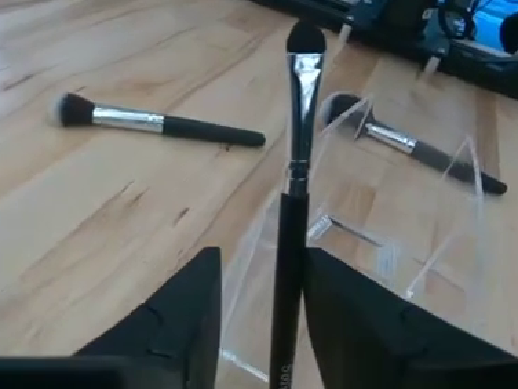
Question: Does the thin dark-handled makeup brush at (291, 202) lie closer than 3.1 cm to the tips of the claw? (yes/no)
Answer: yes

